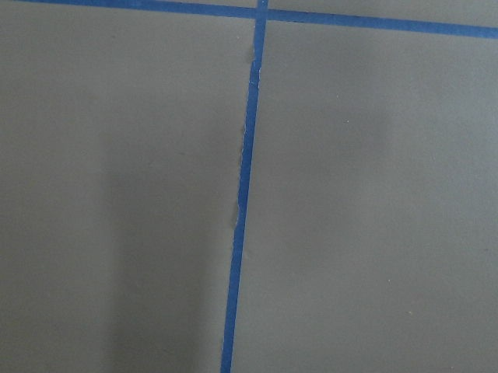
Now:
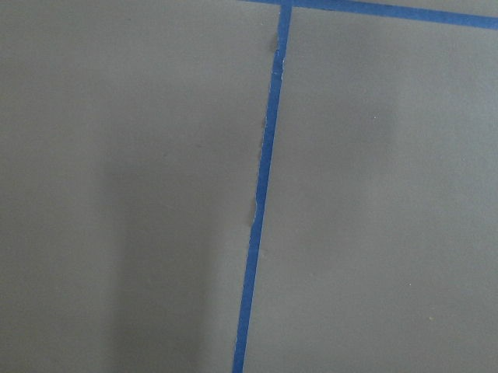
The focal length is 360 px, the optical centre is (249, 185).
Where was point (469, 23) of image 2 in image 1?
[433, 30]
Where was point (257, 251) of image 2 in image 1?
[241, 252]
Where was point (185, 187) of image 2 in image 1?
[170, 193]
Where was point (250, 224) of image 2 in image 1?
[234, 227]
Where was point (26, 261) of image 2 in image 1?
[19, 269]
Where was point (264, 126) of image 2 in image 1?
[244, 132]
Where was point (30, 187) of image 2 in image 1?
[22, 198]
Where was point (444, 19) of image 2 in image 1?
[410, 27]
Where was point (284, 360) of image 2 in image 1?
[270, 359]
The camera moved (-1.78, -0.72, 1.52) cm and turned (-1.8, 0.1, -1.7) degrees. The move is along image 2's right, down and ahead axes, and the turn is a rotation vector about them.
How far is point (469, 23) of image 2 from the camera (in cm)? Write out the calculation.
Match in image 1: (433, 30)
Lens distortion: small
With the camera's turn undone = (433, 30) rotated by (1.8, -0.1, 1.7) degrees = (440, 22)
Disparity in x = 440 − 469 = -29 px
Pixels from centre = 440 − 249 = 191 px
Depth = (focal length × move right − pixels from centre × move ahead) ÷ disparity = (360 × (-1.78) − 191 × 1.52) ÷ (-29) = (-640.8 − 290.32) ÷ (-29) = -931.12 ÷ (-29) = 32.1 cm
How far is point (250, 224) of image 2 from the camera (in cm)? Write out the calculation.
Match in image 1: (234, 227)
Lens distortion: small
With the camera's turn undone = (234, 227) rotated by (1.8, -0.1, 1.7) degrees = (232, 215)
Disparity in x = 232 − 250 = -18 px
Pixels from centre = 232 − 249 = -17 px
Depth = (focal length × move right − pixels from centre × move ahead) ÷ disparity = (360 × (-1.78) − (-17) × 1.52) ÷ (-18) = (-640.8 − (-25.84)) ÷ (-18) = -614.96 ÷ (-18) = 34.2 cm
